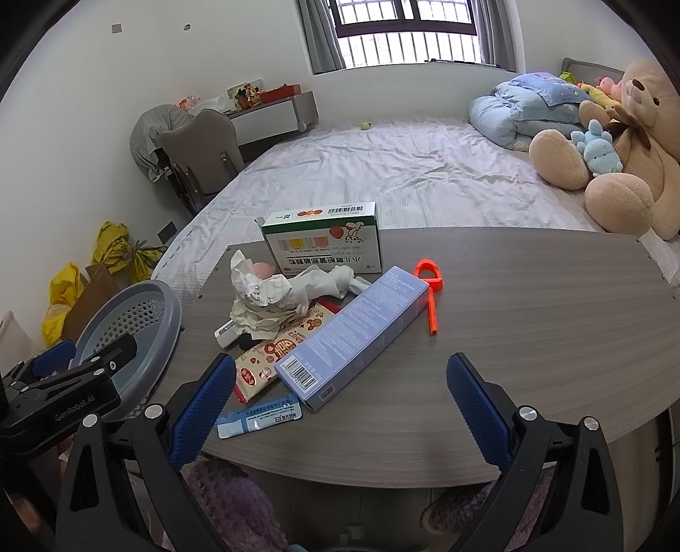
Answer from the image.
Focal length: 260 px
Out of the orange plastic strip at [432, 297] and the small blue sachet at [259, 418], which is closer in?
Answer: small blue sachet
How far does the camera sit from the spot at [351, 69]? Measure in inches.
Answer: 48.1
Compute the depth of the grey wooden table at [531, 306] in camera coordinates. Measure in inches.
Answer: 8.9
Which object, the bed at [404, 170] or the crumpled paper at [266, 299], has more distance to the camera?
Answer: bed
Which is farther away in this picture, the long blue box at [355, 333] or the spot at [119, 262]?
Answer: spot at [119, 262]
